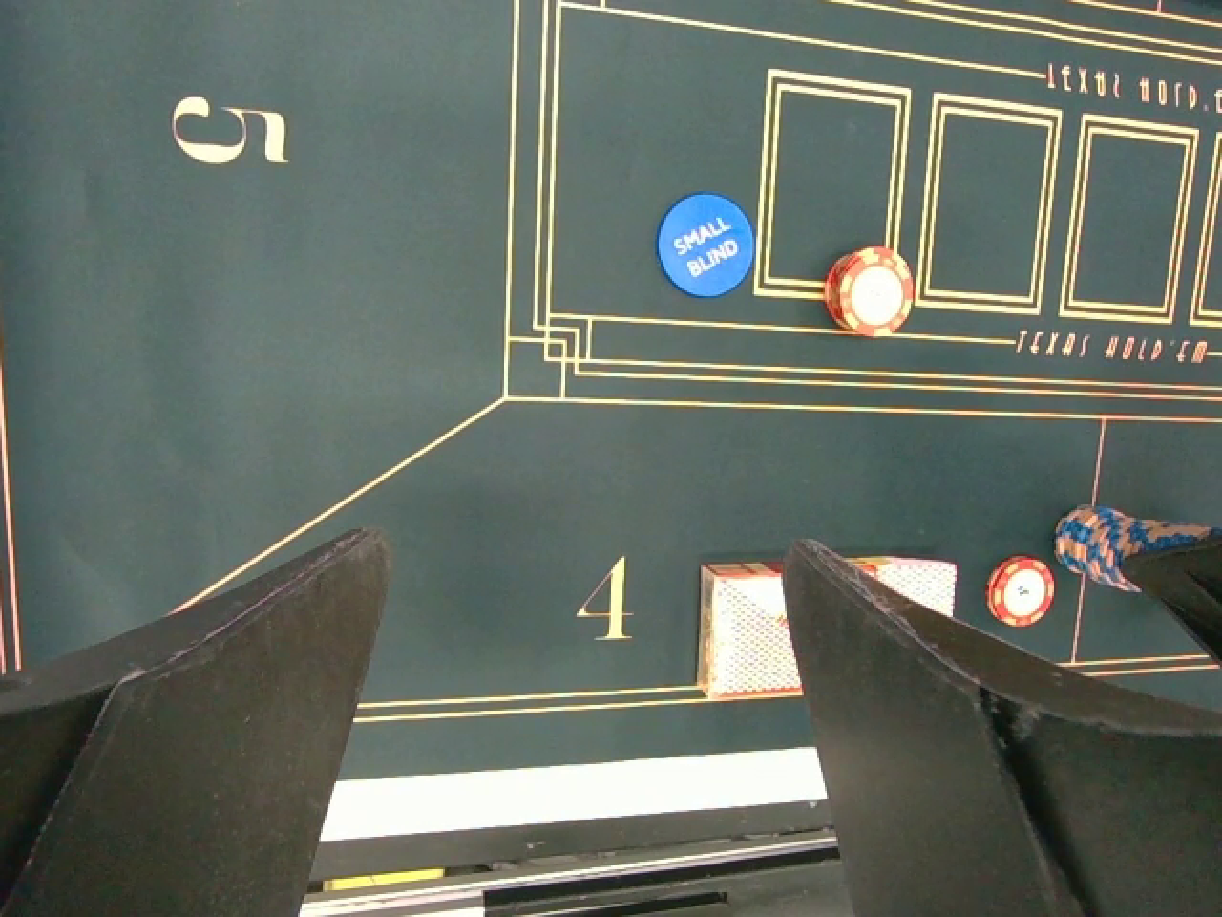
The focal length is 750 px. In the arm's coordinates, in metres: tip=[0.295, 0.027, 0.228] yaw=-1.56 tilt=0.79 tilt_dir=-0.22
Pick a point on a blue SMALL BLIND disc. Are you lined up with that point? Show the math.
Blue SMALL BLIND disc: at (707, 237)
Spot straight below the gripper: (501, 450)
Offset right in the picture ≈ 0.099 m
Offset up in the picture ≈ 0.101 m
Picture right, in the arm's axes = (cos(yaw), sin(yaw)) = (cos(-1.56), sin(-1.56)) = (0.011, -1.000)
Picture up, in the arm's axes = (-sin(yaw), cos(yaw)) = (1.000, 0.011)
Move = offset right × picture right + offset up × picture up = 0.099 × (0.011, -1.000) + 0.101 × (1.000, 0.011) = (0.102, -0.098) m
Target = tip + move = (0.295, 0.027) + (0.102, -0.098) = (0.397, -0.071) m
Distance to move = √(0.102² + (-0.098)²) = 0.141 m
Lined up (within 0.02 m)? 0.141 ≥ 0.02, so no
